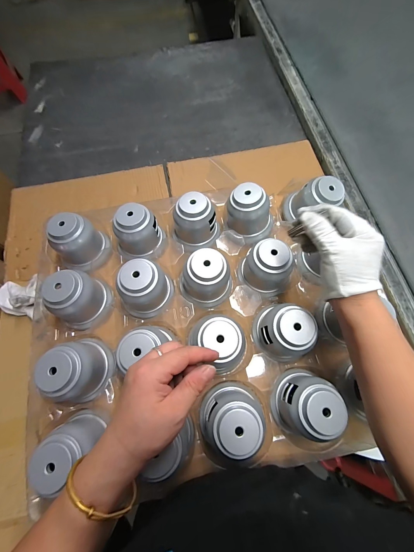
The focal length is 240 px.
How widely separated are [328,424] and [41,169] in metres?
0.851

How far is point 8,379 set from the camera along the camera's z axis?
0.492 metres

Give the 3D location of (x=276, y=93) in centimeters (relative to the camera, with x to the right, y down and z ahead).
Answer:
(23.1, -60.5, 79.5)

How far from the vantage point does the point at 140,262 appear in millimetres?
353

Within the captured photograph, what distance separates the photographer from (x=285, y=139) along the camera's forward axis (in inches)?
27.76

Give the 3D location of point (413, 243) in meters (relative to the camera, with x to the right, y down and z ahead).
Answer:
(0.481, -0.075, 0.558)

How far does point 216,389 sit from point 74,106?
2.967 feet

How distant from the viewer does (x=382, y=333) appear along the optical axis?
0.785 ft

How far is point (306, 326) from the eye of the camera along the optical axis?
0.320 meters

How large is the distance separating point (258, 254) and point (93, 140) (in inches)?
25.55

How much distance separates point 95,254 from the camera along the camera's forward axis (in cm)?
43.3

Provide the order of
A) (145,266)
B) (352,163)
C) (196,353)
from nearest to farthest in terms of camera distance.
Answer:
(196,353) < (145,266) < (352,163)

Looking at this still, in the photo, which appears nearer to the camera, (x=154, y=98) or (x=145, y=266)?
(x=145, y=266)

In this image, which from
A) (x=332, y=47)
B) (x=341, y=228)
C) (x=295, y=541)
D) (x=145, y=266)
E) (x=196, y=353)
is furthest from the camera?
(x=332, y=47)

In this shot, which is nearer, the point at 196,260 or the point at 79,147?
the point at 196,260

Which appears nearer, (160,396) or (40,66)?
(160,396)

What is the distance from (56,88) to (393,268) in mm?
1101

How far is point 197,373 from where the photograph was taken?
226 mm

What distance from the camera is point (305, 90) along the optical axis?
0.767 metres

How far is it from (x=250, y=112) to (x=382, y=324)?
764 mm

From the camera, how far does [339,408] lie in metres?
0.287

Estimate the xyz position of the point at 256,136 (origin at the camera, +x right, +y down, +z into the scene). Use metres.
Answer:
(0.146, -0.412, 0.711)

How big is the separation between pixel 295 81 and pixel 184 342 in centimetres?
90.2
